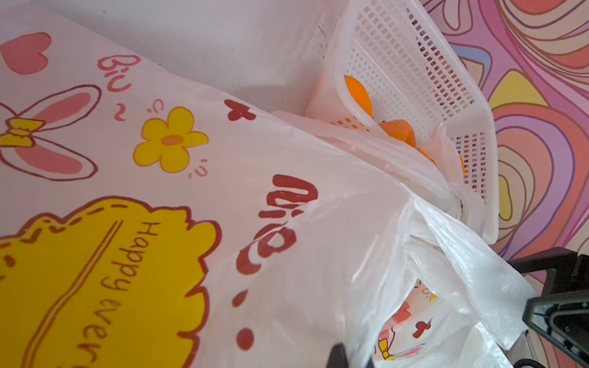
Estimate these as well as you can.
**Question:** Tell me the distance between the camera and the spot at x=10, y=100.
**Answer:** Approx. 0.204 m

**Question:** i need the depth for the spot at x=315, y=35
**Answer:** Approx. 0.477 m

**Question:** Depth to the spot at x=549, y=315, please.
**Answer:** Approx. 0.187 m

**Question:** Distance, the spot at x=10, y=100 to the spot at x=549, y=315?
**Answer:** Approx. 0.329 m

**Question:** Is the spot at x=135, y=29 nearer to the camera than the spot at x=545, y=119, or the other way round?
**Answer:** The spot at x=135, y=29

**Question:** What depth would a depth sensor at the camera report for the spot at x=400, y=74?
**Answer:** Approx. 0.550 m

